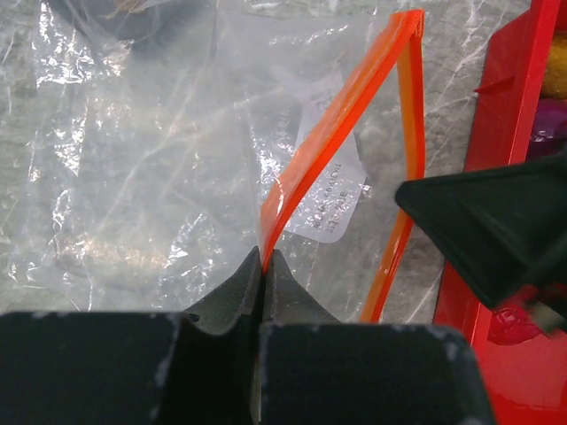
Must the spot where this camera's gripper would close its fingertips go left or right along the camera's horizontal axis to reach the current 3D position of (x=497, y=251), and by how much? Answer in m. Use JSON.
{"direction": "right", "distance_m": 0.101}

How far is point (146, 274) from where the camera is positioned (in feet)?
0.976

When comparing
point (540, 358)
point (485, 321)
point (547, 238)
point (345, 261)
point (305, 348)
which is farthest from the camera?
point (540, 358)

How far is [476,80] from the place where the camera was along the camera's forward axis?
32.2cm

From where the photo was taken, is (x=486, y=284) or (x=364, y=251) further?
(x=364, y=251)

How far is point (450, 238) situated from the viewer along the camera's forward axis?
0.170 metres

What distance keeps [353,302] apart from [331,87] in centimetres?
19.7

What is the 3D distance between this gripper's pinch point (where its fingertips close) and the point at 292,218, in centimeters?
16.2

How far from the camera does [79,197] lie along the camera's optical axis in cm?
28.3

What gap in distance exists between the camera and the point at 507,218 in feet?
0.492

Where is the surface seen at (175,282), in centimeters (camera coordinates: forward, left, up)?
(30.1, 9.3, -5.9)

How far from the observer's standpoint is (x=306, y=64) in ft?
0.980

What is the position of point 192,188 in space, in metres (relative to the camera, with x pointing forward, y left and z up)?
(0.296, 0.076, 0.023)

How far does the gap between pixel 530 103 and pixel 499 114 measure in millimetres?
33

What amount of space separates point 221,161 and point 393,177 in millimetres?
157

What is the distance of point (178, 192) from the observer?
0.294 meters

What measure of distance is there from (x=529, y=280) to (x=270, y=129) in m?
0.219

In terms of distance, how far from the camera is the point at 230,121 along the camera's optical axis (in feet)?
0.966

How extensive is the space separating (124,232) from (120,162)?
5.8 cm

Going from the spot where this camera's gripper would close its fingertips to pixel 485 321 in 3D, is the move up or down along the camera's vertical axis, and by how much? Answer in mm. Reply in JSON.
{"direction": "down", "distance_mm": 63}

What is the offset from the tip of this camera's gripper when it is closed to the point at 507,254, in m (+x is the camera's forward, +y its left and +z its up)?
(-0.002, -0.103, 0.001)

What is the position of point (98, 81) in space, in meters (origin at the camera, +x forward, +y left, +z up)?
(0.277, 0.148, 0.107)

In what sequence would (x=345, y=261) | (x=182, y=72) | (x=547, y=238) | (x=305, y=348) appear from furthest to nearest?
(x=345, y=261)
(x=182, y=72)
(x=547, y=238)
(x=305, y=348)

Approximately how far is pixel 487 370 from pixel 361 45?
34.0 centimetres

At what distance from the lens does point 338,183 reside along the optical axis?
31.3cm

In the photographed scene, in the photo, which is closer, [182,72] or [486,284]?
[486,284]

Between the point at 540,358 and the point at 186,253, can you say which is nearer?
the point at 186,253
